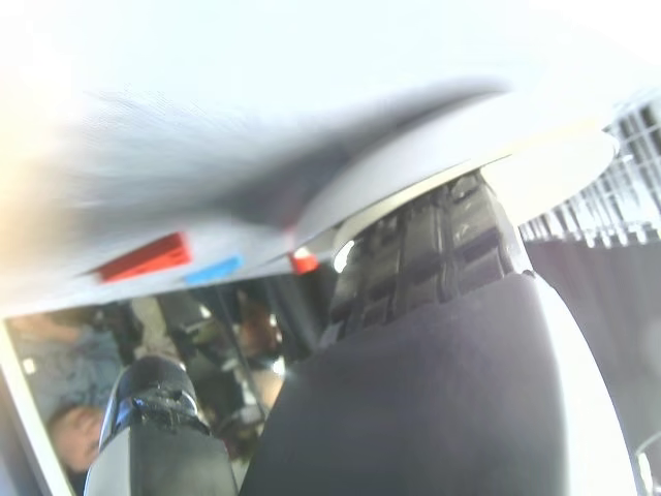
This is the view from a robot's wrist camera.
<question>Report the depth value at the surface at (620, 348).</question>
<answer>788 mm</answer>
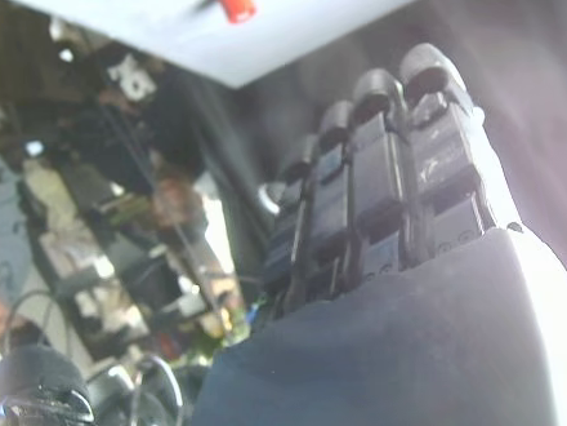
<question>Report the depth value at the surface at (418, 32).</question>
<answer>845 mm</answer>
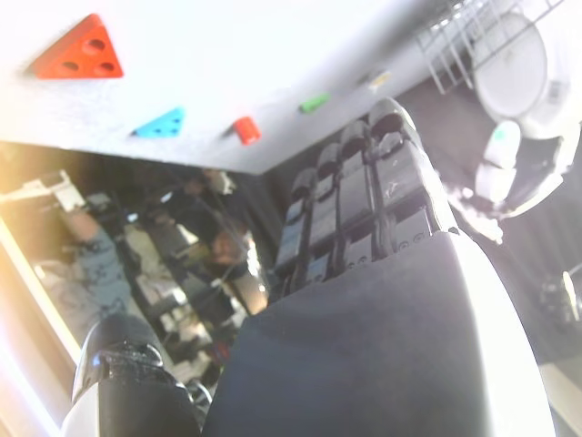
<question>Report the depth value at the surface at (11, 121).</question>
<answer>202 mm</answer>
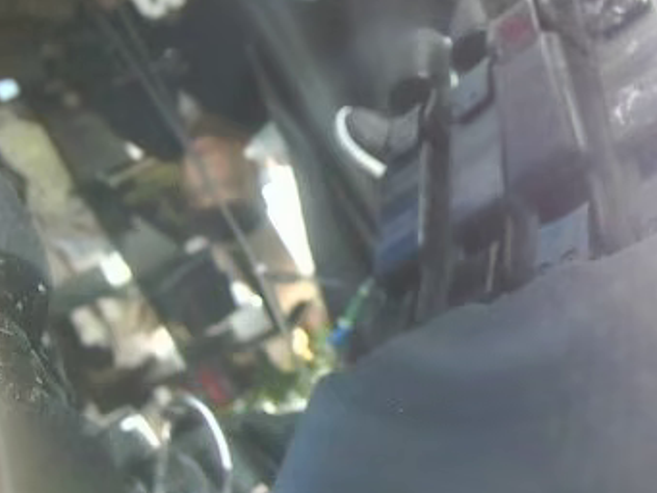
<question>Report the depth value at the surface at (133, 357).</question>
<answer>2639 mm</answer>
